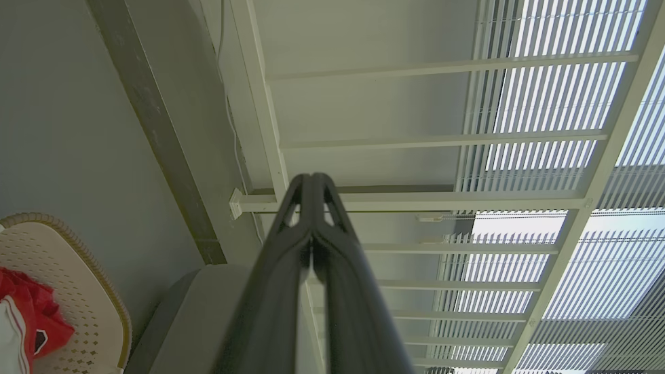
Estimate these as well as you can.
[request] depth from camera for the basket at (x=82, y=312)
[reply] Around 17.3 inches
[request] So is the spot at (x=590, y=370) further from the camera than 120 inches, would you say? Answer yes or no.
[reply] No
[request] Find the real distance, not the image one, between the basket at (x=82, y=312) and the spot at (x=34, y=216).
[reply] Around 8.2 inches
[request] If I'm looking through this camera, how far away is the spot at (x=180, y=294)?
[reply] Around 26.6 inches
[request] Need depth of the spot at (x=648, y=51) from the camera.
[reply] Around 27.0 inches
